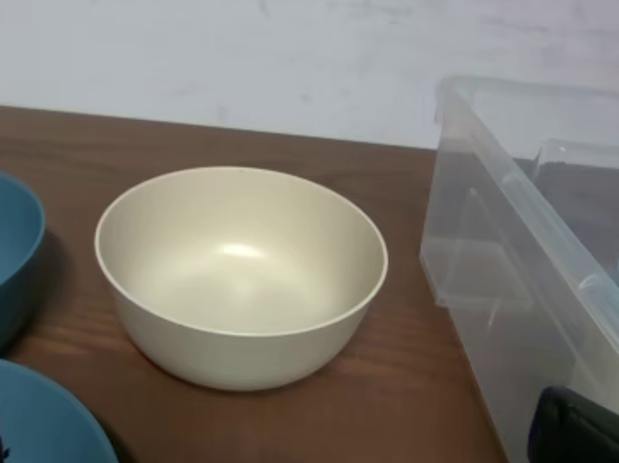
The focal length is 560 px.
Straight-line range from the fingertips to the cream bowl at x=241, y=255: 30.5 centimetres.
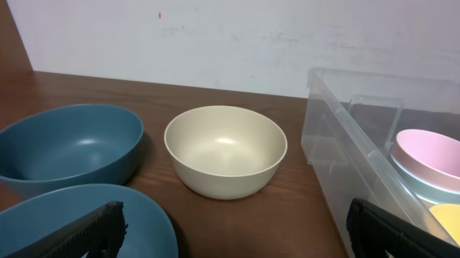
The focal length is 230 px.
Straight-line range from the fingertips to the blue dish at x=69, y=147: 36.2 centimetres.
